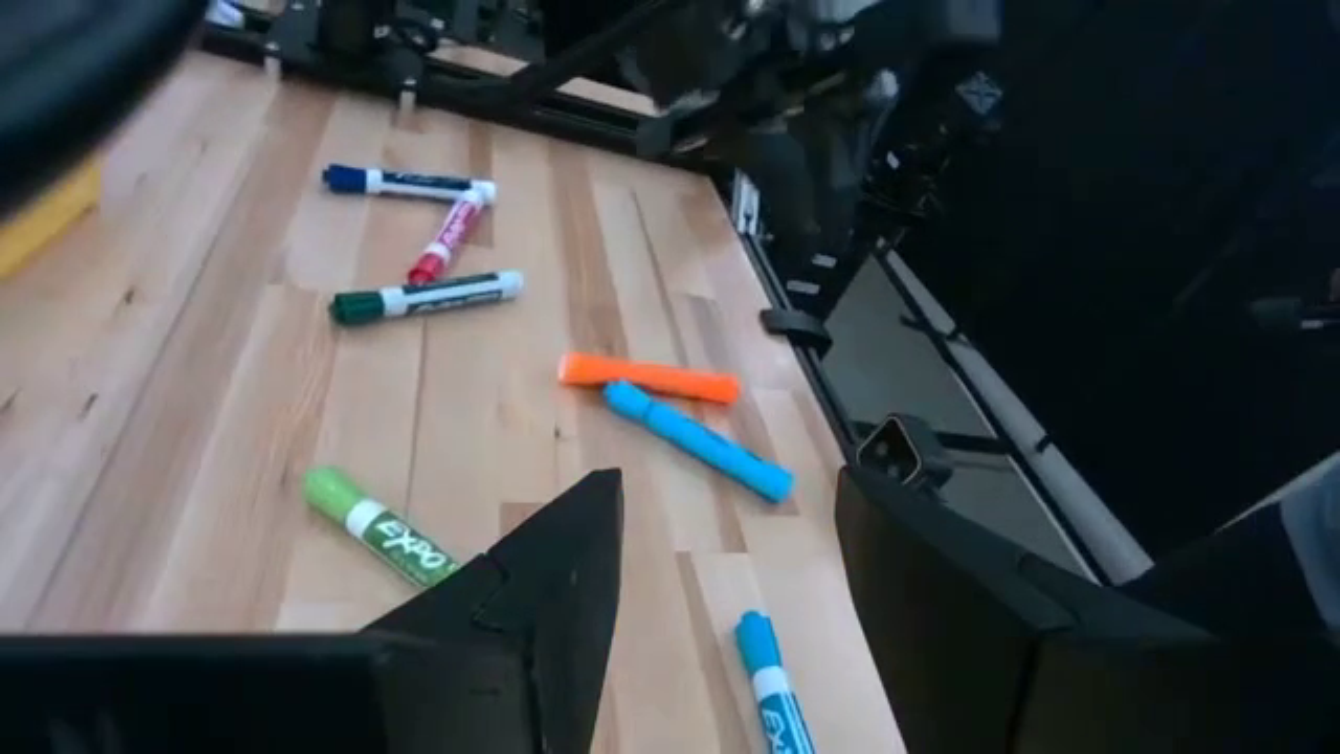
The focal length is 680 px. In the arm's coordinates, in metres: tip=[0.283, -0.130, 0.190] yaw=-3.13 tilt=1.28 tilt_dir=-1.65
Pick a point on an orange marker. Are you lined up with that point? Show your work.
Orange marker: pixel (652, 378)
Going straight down, the gripper lands: below the image
Offset right in the image ≈ 0.027 m
Offset up in the image ≈ 0.269 m
Image right, in the arm's axes = (cos(yaw), sin(yaw)) = (cos(-3.13), sin(-3.13)) = (-1.000, -0.012)
Image up, in the arm's axes = (-sin(yaw), cos(yaw)) = (0.012, -1.000)
Move = offset right · image right + offset up · image up = 0.027 · (-1.000, -0.012) + 0.269 · (0.012, -1.000) = (-0.024, -0.269) m
Goal = tip + move = (0.283, -0.130) + (-0.024, -0.269) = (0.259, -0.399) m
Distance to move = √((-0.024)² + (-0.269)²) = 0.270 m
Lined up (within 0.02 m)? 0.270 ≥ 0.02, so no
